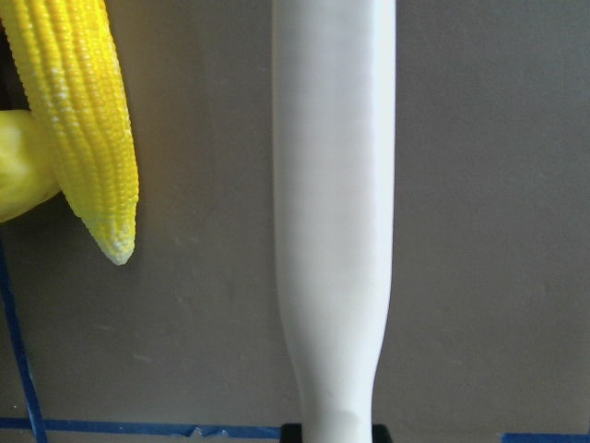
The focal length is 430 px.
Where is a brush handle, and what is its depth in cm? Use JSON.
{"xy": [334, 212], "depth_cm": 10.6}
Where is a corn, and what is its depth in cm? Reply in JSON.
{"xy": [82, 120], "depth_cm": 22.2}
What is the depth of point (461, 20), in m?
0.231
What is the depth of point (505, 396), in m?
0.278
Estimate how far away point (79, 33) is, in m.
0.212
